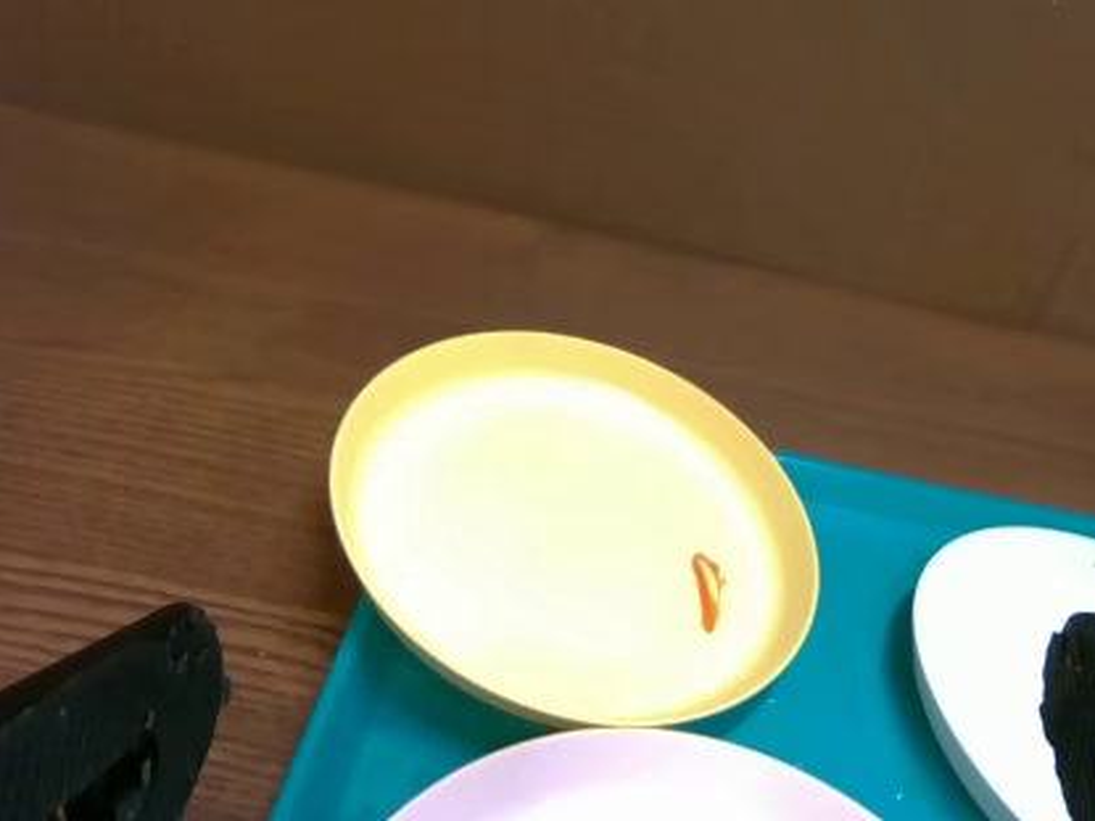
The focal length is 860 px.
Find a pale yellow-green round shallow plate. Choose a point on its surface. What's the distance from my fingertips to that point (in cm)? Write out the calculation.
Where the fingertips would meet: pixel (625, 652), depth ≈ 9.5 cm
Pale yellow-green round shallow plate: pixel (573, 529), depth ≈ 33.5 cm
Ahead = object depth − fingertip depth = 33.5 − 9.5 = 24.0 cm
Right of the fingertips ≈ -2.3 cm
Down from the fingertips ≈ 3.7 cm
Distance = √(ahead² + right² + down²) = √(24.0² + (-2.3)² + 3.7²) = 24.4 cm
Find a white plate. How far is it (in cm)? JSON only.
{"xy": [1014, 579], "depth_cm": 36.3}
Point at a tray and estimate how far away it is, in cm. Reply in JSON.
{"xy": [399, 727], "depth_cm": 25.8}
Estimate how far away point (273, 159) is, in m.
0.605
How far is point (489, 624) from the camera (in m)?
0.291
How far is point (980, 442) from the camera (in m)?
0.478
